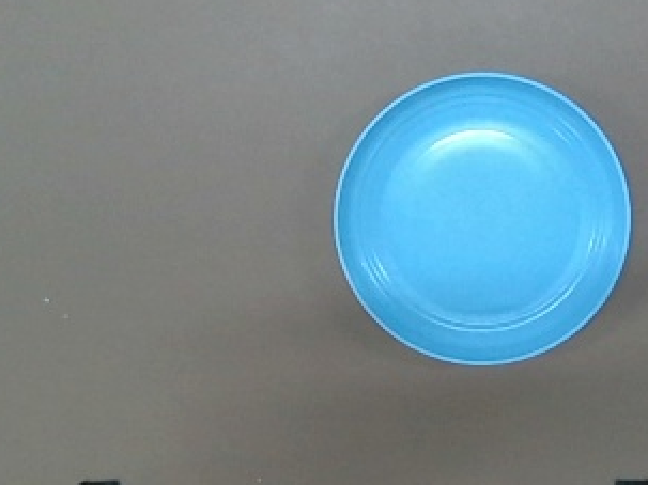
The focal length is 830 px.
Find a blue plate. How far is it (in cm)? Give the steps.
Location: (484, 218)
Edges: (334, 218), (631, 218)
Size in pixels = 631 − 334 = 297 px
True size ≈ 19.8 cm
Distance = focal length × true size / size in pixels = 830 × 19.8 / 297 = 55.3 cm
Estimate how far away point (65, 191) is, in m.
0.592
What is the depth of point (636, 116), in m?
0.568
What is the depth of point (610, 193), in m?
0.553
